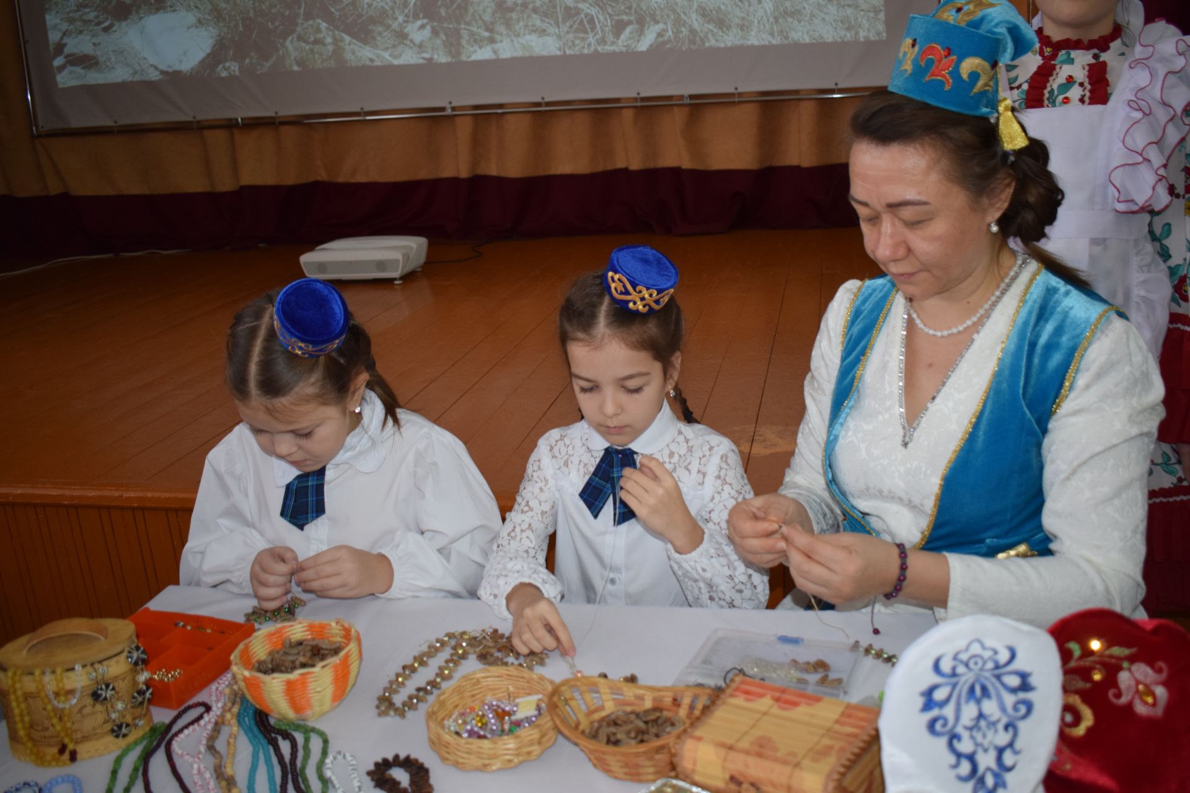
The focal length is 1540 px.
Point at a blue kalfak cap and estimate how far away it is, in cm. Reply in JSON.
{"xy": [311, 318], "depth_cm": 214.1}
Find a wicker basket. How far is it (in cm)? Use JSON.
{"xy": [625, 697], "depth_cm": 167.1}
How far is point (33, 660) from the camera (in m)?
1.707
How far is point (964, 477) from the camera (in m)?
1.977
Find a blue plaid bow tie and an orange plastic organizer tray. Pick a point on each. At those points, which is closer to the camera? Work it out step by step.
Blue plaid bow tie: at (610, 483), depth ~ 221.4 cm
Orange plastic organizer tray: at (186, 650), depth ~ 188.5 cm
Comparison: 188.5 < 221.4
Closer to the camera: orange plastic organizer tray
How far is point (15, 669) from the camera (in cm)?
169.2
